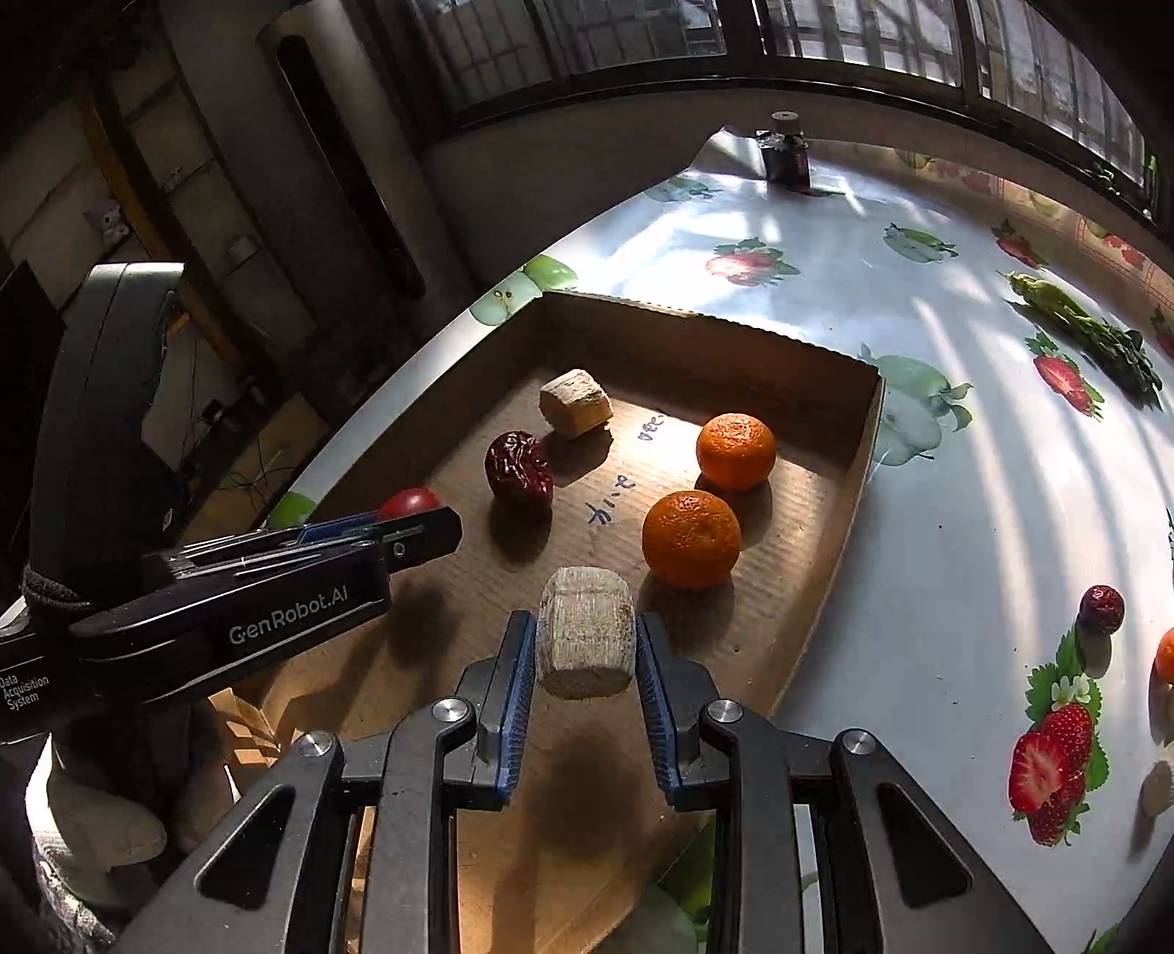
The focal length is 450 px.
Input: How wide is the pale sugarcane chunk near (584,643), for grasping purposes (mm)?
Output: 26
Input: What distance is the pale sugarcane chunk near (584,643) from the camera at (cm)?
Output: 11
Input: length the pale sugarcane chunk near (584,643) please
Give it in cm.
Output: 4
